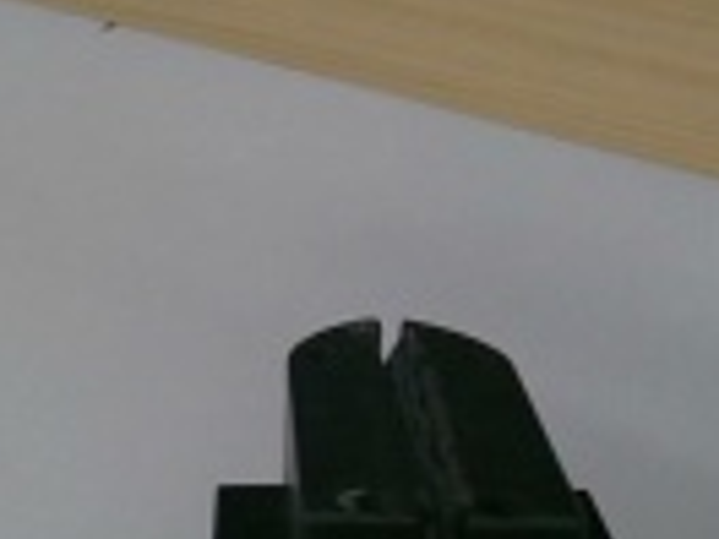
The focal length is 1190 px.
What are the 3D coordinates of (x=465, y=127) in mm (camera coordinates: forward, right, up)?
(260, 22, 30)

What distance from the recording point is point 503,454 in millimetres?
86

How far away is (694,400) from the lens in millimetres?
206

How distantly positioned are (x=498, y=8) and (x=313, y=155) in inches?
3.30

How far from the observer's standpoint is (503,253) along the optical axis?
23.5cm

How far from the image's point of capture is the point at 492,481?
0.267ft

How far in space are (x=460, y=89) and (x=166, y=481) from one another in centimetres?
13.4

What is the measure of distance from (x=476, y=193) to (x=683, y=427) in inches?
2.68

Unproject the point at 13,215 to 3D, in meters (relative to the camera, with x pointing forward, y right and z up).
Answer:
(0.271, -0.081, 0.013)

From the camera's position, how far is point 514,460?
0.085 metres

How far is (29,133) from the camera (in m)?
0.289

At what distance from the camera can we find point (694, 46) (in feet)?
0.966

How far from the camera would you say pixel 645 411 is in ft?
0.677

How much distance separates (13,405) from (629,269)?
12.3 centimetres

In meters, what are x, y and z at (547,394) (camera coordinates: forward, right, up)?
(0.212, 0.033, -0.022)

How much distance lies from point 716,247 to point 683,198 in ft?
0.046

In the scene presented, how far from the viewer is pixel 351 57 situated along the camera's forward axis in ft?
1.040
